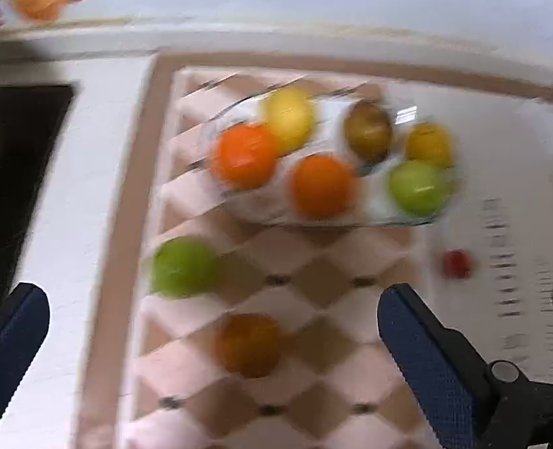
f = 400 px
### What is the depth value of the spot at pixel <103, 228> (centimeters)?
roughly 36.8 centimeters

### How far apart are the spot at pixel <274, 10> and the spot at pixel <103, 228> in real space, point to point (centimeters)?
roughly 32.4 centimeters

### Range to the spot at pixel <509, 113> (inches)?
roughly 19.3 inches

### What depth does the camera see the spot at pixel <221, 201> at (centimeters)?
roughly 39.3 centimeters

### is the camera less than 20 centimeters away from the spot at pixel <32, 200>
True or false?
false

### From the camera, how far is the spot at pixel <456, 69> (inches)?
roughly 20.1 inches

